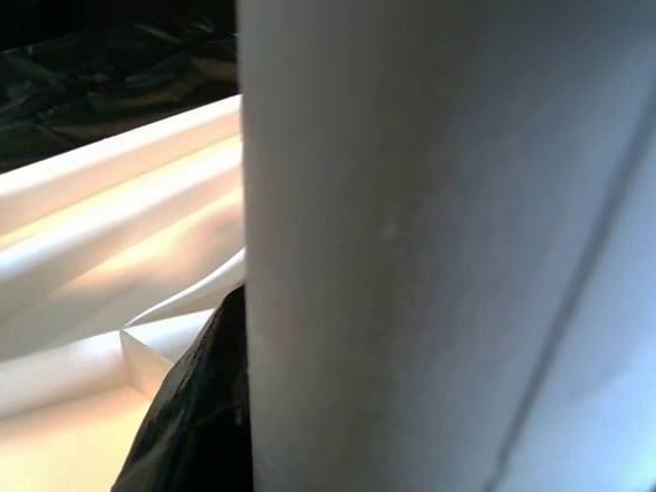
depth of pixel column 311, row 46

4.9 cm

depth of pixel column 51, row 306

22.8 cm

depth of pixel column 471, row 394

5.6 cm

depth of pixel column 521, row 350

5.3 cm

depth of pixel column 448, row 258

5.0 cm

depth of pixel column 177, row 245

27.3 cm

